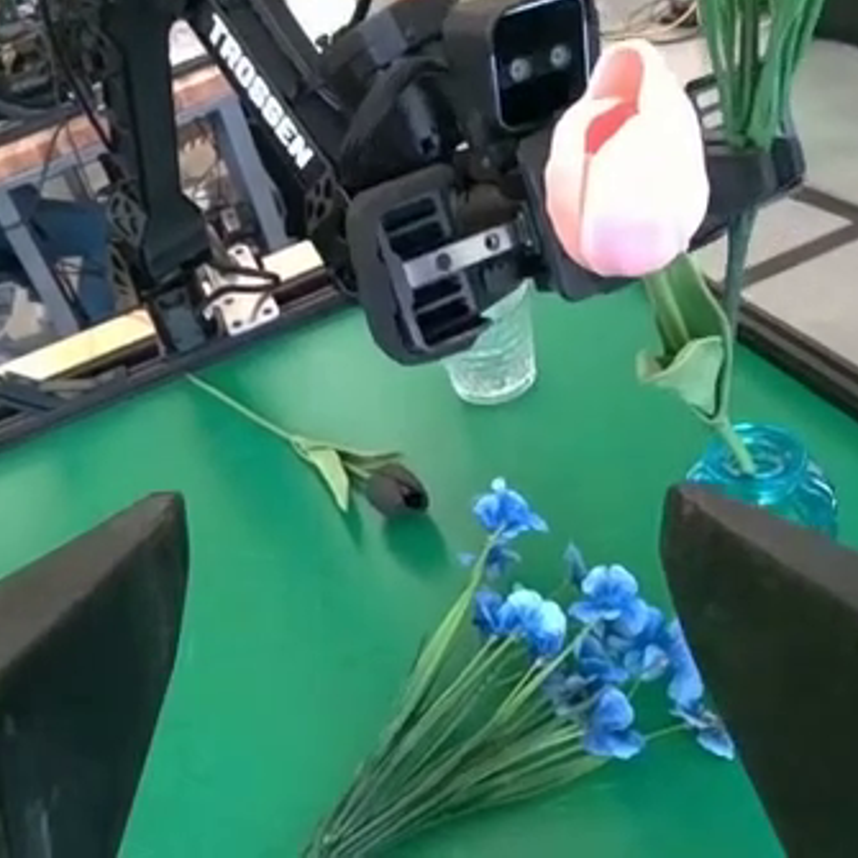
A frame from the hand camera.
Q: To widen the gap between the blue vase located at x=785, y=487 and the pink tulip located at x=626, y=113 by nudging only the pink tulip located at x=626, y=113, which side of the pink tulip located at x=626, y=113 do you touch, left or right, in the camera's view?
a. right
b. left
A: a. right
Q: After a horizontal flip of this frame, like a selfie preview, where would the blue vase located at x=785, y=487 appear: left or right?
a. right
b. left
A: b. left
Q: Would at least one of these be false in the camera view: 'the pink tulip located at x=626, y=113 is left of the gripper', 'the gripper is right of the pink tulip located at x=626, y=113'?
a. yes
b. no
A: a. yes
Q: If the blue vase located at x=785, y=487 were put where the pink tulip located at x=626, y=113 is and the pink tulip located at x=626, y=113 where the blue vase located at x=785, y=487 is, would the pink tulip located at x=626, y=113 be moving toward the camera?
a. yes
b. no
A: b. no
